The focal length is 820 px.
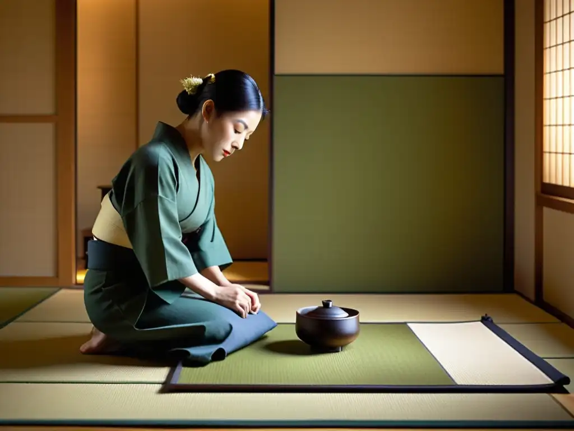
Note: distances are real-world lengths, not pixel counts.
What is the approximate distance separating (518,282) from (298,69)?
1978mm

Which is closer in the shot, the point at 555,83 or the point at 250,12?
the point at 555,83

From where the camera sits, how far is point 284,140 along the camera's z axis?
529 cm

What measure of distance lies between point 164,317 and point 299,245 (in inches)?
76.2

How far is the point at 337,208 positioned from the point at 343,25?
1.18m

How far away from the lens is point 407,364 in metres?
3.43

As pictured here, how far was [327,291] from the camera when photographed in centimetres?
530

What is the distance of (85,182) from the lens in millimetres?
6672

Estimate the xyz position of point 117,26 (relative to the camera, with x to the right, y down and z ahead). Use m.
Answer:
(-1.33, -1.49, 6.44)

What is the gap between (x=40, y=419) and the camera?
8.94ft

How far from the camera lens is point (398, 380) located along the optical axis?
3.18 metres

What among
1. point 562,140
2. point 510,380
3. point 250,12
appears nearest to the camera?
point 510,380

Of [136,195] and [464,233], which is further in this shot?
[464,233]

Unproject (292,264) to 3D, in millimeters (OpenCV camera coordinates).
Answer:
(38, 317, 5328)

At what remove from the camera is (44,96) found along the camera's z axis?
17.6 ft

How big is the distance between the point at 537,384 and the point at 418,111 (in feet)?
8.28

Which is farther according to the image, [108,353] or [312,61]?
[312,61]

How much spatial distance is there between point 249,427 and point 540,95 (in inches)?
121

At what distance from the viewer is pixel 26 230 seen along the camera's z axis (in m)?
5.43

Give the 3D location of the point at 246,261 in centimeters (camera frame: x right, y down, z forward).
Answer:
(-33, 37, 664)

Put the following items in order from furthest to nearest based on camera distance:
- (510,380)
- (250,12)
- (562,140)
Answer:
1. (250,12)
2. (562,140)
3. (510,380)

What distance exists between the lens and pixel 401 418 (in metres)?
2.76

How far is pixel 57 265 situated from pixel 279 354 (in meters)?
2.40
